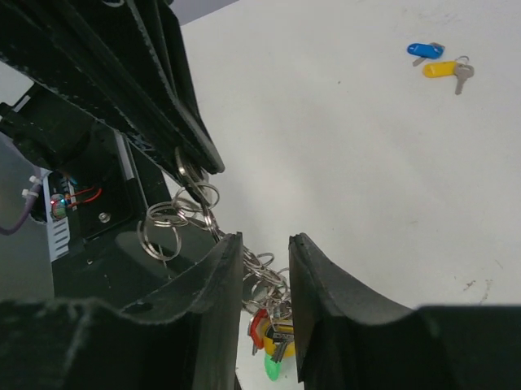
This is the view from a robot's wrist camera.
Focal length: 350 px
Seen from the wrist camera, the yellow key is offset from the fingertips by 23cm to the right.
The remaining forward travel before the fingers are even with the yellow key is 35cm.
